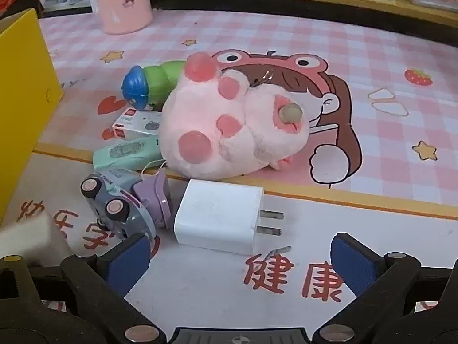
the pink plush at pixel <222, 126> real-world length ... 3.8 inches
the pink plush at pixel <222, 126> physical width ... 2.7 inches
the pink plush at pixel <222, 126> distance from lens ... 8.2 inches
